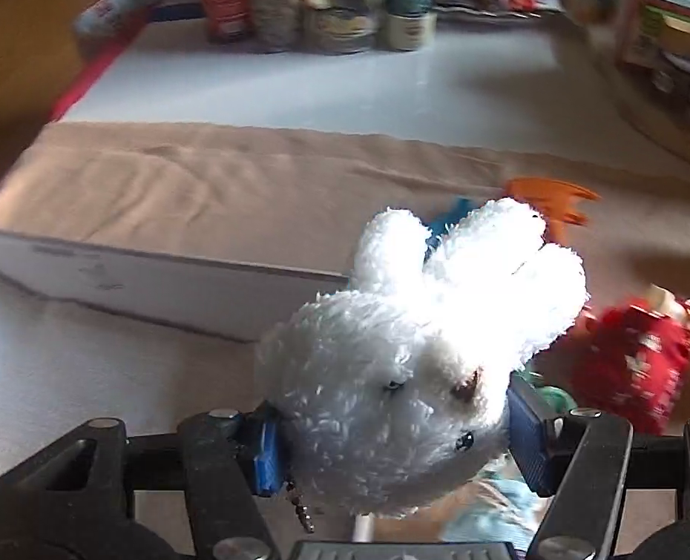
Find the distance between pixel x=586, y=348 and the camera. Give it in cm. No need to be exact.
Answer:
Around 33 centimeters
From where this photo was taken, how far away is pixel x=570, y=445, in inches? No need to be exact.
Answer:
Around 4 inches
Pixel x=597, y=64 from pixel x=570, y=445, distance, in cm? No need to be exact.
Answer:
Around 61 centimeters
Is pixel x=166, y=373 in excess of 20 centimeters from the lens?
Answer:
Yes
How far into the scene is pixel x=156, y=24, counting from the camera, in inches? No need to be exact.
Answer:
Around 27 inches
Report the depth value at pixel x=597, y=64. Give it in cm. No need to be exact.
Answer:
Around 57 centimeters
